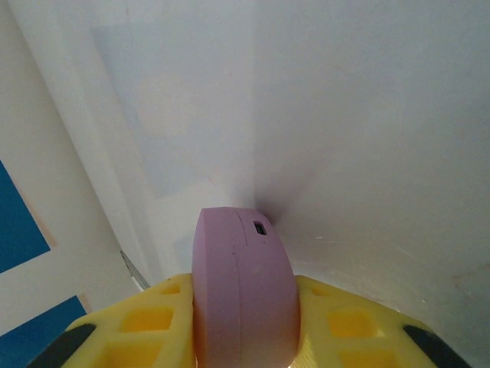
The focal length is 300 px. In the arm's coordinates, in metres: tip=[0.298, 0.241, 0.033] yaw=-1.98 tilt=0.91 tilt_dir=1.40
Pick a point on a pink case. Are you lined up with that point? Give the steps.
Pink case: at (243, 283)
Where the gripper would land if lowered straight down: (297, 256)
Offset right in the image ≈ 0.008 m, ignoring height (the point only appears left of the landing spot because of the viewpoint)
Offset up in the image ≈ 0.020 m, ignoring height (the point only appears below the landing spot because of the viewpoint)
Image right, in the arm's axes = (cos(yaw), sin(yaw)) = (cos(-1.98), sin(-1.98)) = (-0.398, -0.917)
Image up, in the arm's axes = (-sin(yaw), cos(yaw)) = (0.917, -0.398)
Move = offset right × image right + offset up × image up = 0.008 × (-0.398, -0.917) + 0.020 × (0.917, -0.398) = (0.015, -0.015) m
Goal = tip + move = (0.298, 0.241) + (0.015, -0.015) = (0.313, 0.226) m
Length of the move = √(0.015² + (-0.015)²) = 0.021 m
Lined up (within 0.02 m)? 0.021 ≥ 0.02, so no
